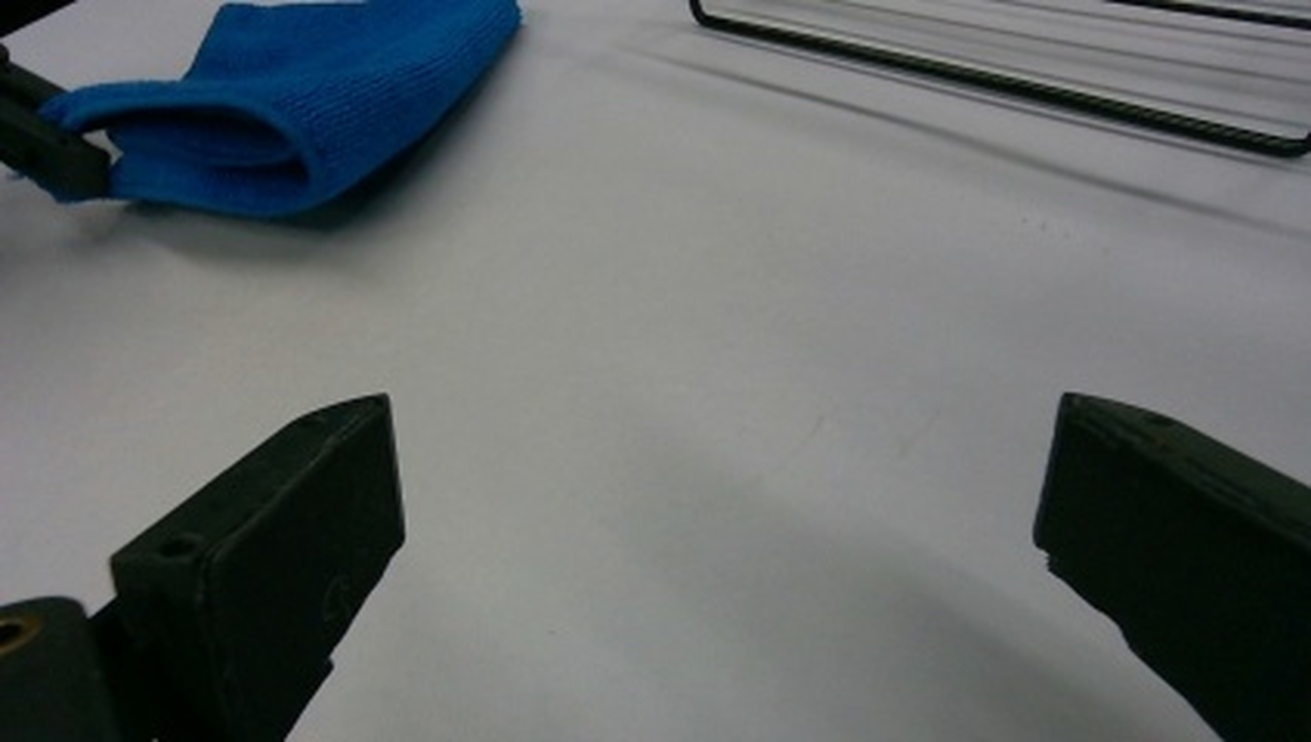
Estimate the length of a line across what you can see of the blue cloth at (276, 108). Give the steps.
Physical size ≈ 14.1 cm
Opposite edges: (44, 115), (452, 104)
Size in pixels = √((452 − 44)² + (115 − 104)²) = 408 px
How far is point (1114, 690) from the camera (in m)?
0.110
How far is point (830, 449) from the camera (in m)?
0.147
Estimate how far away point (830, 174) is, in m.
0.199
